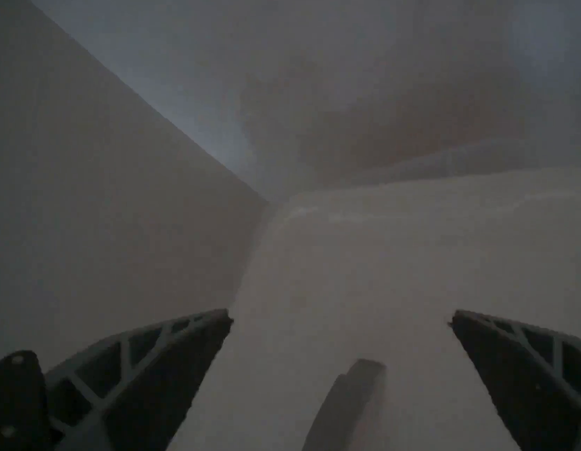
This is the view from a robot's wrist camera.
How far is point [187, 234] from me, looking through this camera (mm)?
around 530 millimeters
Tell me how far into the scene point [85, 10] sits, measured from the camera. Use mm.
around 386 millimeters
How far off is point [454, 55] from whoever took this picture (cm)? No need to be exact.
around 32 centimeters
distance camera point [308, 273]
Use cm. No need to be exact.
around 28 centimeters
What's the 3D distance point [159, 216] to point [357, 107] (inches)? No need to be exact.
around 12 inches
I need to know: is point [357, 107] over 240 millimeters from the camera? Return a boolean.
true
